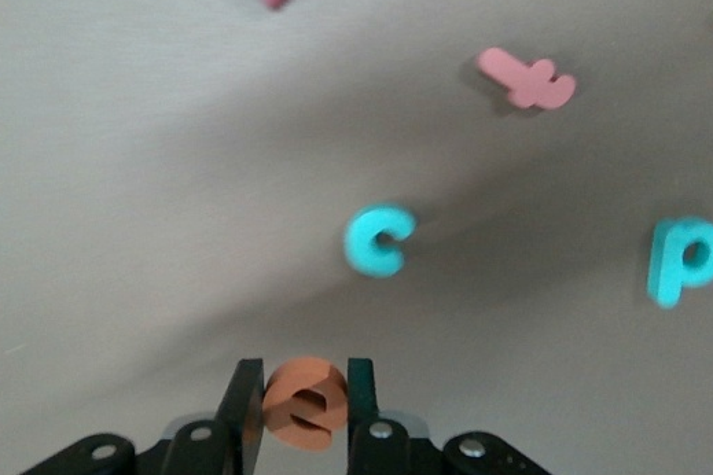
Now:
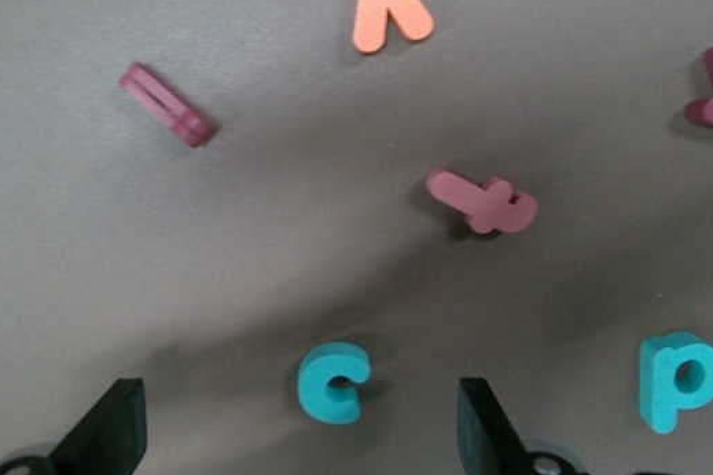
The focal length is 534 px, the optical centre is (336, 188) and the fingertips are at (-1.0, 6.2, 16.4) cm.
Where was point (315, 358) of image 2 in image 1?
[363, 215]
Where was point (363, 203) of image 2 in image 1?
[419, 74]
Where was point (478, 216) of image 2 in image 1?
[522, 91]
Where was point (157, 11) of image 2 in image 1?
out of view
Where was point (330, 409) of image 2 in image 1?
[373, 261]
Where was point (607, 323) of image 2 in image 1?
[627, 202]
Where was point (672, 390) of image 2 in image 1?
[679, 267]
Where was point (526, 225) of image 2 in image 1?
[564, 103]
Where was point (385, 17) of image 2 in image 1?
out of view
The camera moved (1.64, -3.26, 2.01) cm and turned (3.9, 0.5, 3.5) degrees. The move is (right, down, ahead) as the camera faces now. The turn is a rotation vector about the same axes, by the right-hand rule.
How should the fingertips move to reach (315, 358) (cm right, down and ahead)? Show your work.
Same point in image 1: (363, 215)
Lens distortion: small
Without the rotation = (363, 215) rotated by (-3.9, -0.5, -3.5) degrees = (361, 250)
Shift in y = 250 - 358 = -108 px
Pixels from centre = 250 - 188 = 62 px
Depth = (focal length * move down - pixels from centre * move ahead) / shift = (534 * (-3.26) - 62 * 2.01) / (-108) = (-1740.84 - 124.62) / (-108) = -1865.46 / (-108) = 17.3 cm
Right of the camera = (x - centre x) * depth / focal length = (315 - 336) * 17.3 / 534 = -0.7 cm
Down from the camera = (y - centre y) * depth / focal length = (358 - 188) * 17.3 / 534 = 5.5 cm
From the fingertips = (right, down, depth) - fingertips = (-0.7, 5.5, 17.3) - (-1.0, 6.2, 16.4) = (0.3, -0.7, 0.9) cm
Would closing now pinch that exact spot? maybe
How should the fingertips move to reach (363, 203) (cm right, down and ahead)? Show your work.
Same point in image 1: (419, 74)
Lens distortion: small
Without the rotation = (419, 74) rotated by (-3.9, -0.5, -3.5) degrees = (407, 107)
Shift in y = 107 - 203 = -96 px
Pixels from centre = 107 - 188 = -81 px
Depth = (focal length * move down - pixels from centre * move ahead) / shift = (534 * (-3.26) - (-81) * 2.01) / (-96) = (-1740.84 - (-162.81)) / (-96) = -1578.03 / (-96) = 16.4 cm
Right of the camera = (x - centre x) * depth / focal length = (363 - 336) * 16.4 / 534 = 0.8 cm
Down from the camera = (y - centre y) * depth / focal length = (203 - 188) * 16.4 / 534 = 0.5 cm
From the fingertips = (right, down, depth) - fingertips = (0.8, 0.5, 16.4) - (-1.0, 6.2, 16.4) = (1.8, -5.7, 0.0) cm
Would closing now pinch that exact spot? no
